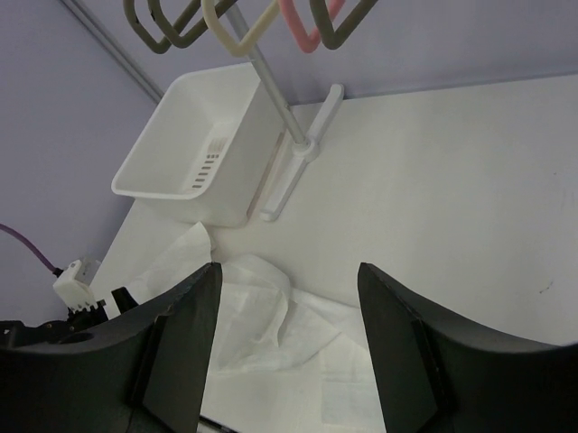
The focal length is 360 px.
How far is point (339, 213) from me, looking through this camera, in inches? About 26.3 inches.
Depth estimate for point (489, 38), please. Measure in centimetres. About 62.2 centimetres.
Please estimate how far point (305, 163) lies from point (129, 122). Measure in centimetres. About 54.7 centimetres.
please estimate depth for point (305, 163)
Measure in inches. About 29.9 inches.
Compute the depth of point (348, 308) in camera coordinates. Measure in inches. About 22.5 inches.
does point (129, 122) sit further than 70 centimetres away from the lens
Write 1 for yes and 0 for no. 1
